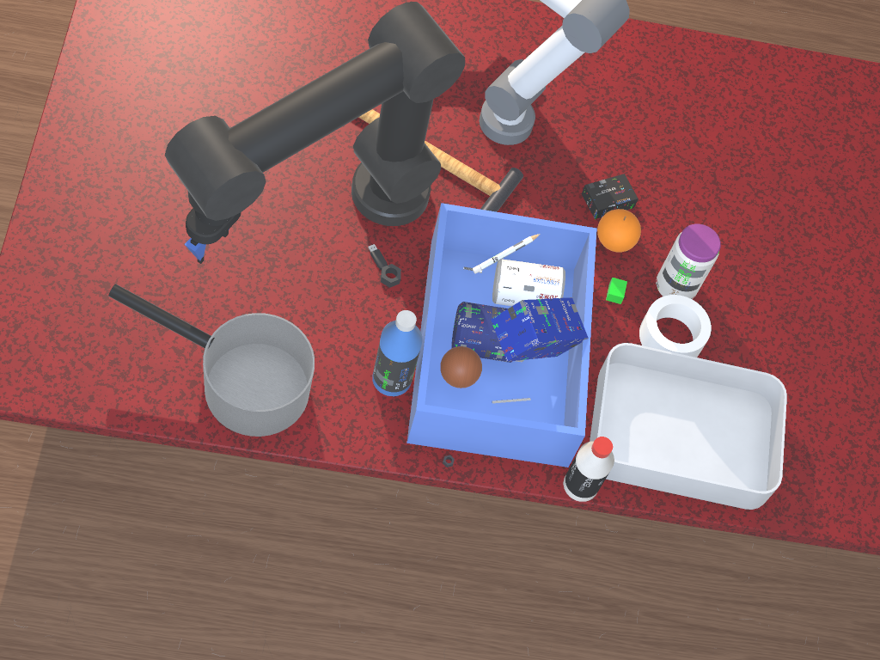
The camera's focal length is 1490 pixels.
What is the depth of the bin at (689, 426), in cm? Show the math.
True size ≈ 31.2 cm
Edges: (594, 406), (783, 446)
Size in pixels = √((783 - 594)² + (446 - 406)²) = 193 px
Distance = focal length × true size / size in pixels = 1490 × 31.2 / 193 = 240.9 cm
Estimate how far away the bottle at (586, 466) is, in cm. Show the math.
True size ≈ 5.4 cm
Edges: (574, 460), (606, 477)
Size in pixels = √((606 - 574)² + (477 - 460)²) = 36 px
Distance = focal length × true size / size in pixels = 1490 × 5.4 / 36 = 223.5 cm
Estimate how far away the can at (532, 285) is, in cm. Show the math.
True size ≈ 11.2 cm
Edges: (494, 280), (563, 290)
Size in pixels = √((563 - 494)² + (290 - 280)²) = 70 px
Distance = focal length × true size / size in pixels = 1490 × 11.2 / 70 = 238.4 cm
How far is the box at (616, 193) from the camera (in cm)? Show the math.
True size ≈ 8.8 cm
Edges: (586, 203), (633, 189)
Size in pixels = √((633 - 586)² + (203 - 189)²) = 49 px
Distance = focal length × true size / size in pixels = 1490 × 8.8 / 49 = 267.6 cm
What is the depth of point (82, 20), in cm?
265.4
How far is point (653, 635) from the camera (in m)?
2.88
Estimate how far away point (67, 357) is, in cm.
233.3
